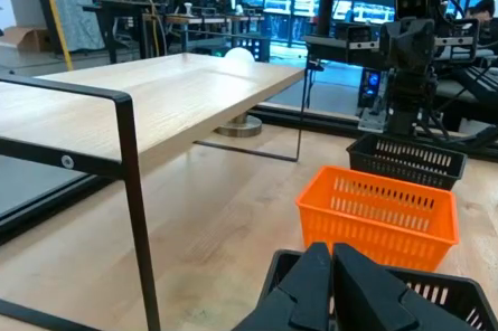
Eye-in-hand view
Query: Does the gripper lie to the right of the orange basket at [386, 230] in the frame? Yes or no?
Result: No
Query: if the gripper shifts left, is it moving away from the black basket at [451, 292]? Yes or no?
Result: Yes
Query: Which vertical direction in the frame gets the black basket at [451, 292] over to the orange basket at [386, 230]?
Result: Up
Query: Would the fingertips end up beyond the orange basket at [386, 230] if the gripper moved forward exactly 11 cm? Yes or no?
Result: No
